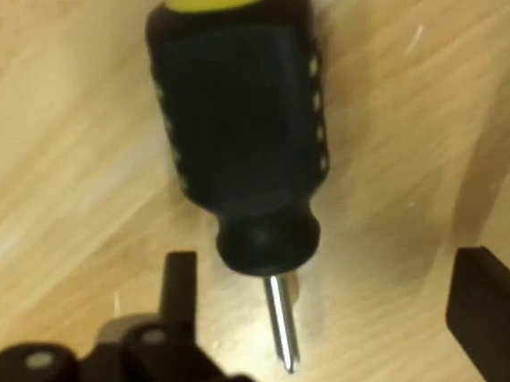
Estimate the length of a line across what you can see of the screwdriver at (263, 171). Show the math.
True span ≈ 3.8 cm
Edges: (181, 186), (329, 160)
Span in the image = sqrt((329 - 181)^2 + (186 - 160)^2) = 150 px
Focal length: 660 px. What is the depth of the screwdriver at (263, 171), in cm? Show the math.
Distance = focal length * true span / span in the image = 660 * 3.8 / 150 = 16.7 cm
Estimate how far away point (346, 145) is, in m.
0.191
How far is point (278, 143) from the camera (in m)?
0.159
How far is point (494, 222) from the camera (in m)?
0.202
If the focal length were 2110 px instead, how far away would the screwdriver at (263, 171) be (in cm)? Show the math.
Distance = focal length * true span / span in the image = 2110 * 3.8 / 150 = 53.5 cm
